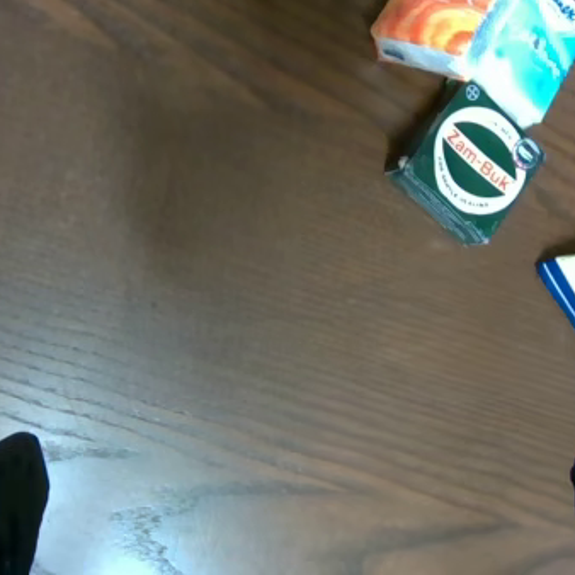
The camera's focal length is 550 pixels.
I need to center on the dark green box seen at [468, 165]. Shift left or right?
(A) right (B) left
(A) right
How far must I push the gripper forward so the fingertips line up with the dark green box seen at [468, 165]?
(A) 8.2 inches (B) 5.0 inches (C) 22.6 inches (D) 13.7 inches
(A) 8.2 inches
